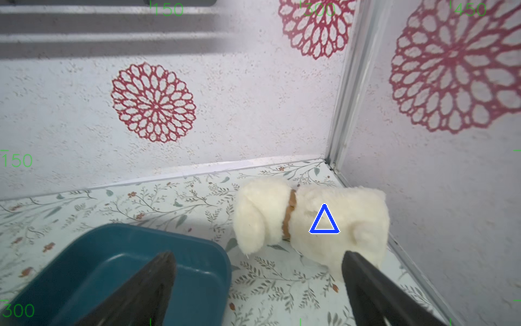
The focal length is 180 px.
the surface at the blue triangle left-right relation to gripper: right
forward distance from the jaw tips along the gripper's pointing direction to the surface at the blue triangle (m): 0.116
